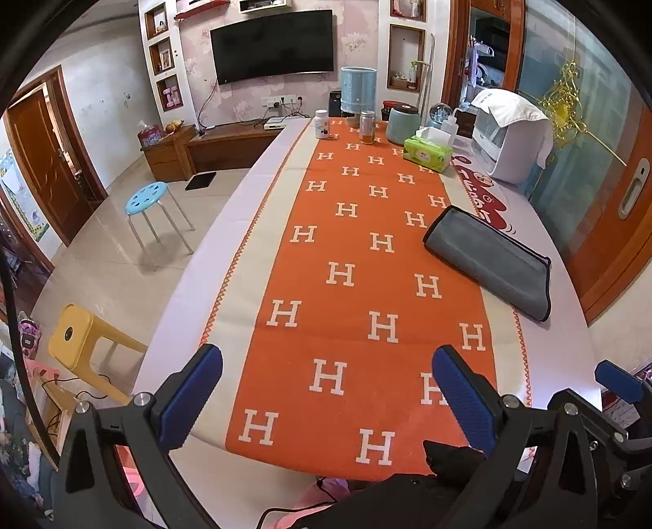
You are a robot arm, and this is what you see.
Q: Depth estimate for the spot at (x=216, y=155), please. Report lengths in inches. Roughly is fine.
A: About 80 inches.
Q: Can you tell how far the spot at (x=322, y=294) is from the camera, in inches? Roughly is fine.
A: About 15 inches.
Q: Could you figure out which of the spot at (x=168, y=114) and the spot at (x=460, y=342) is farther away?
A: The spot at (x=168, y=114).
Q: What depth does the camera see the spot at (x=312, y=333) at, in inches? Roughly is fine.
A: About 14 inches.
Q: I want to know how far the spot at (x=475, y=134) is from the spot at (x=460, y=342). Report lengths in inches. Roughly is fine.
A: About 30 inches.
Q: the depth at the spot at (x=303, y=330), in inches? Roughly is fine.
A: About 14 inches.
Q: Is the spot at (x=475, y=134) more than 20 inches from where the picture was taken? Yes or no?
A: Yes.
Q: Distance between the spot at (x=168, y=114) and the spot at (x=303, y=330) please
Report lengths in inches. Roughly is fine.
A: About 113 inches.
